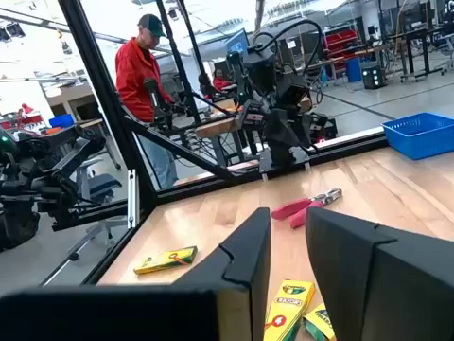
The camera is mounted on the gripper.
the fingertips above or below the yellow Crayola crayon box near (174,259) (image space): above
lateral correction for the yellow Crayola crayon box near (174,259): left by 15.5 cm
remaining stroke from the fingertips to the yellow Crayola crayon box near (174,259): 31.4 cm
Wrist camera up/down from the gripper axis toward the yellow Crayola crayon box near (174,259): down
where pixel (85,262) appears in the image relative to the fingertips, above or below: below
